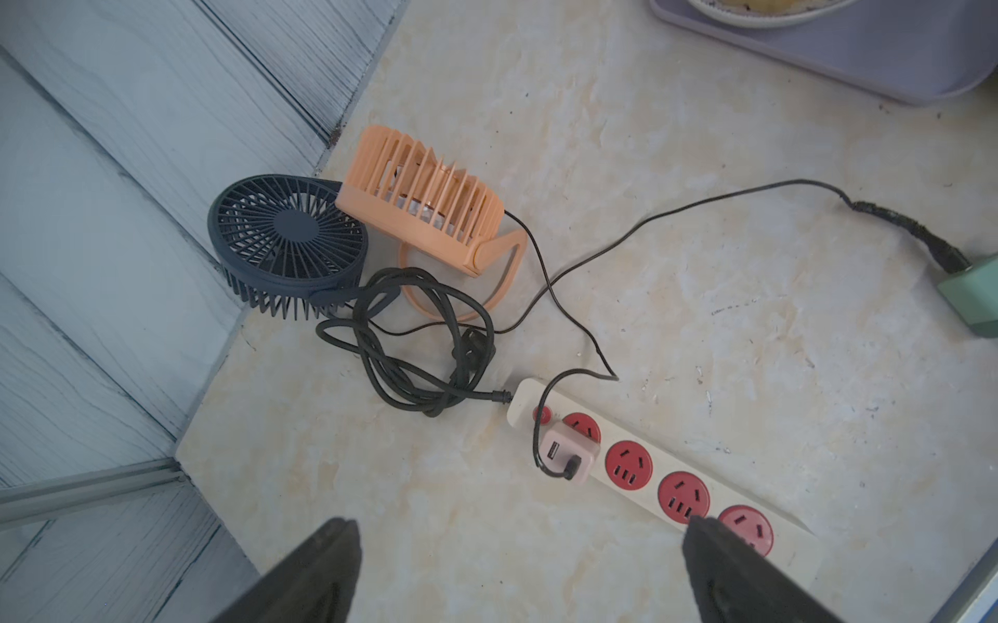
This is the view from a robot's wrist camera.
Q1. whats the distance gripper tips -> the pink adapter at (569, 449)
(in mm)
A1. 166 mm

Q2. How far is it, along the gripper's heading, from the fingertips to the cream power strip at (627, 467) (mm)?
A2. 143 mm

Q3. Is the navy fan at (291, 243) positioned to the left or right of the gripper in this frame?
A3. left

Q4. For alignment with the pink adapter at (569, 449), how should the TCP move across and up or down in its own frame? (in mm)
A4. right 42 mm, down 98 mm

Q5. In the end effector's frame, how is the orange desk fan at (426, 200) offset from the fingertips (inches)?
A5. left 2.3 in, up 2.1 in, forward 7.7 in

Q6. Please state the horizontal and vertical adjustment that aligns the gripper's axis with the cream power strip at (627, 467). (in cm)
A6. right 9.4 cm, down 13.1 cm

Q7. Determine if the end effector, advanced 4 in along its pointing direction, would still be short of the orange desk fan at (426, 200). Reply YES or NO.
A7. YES

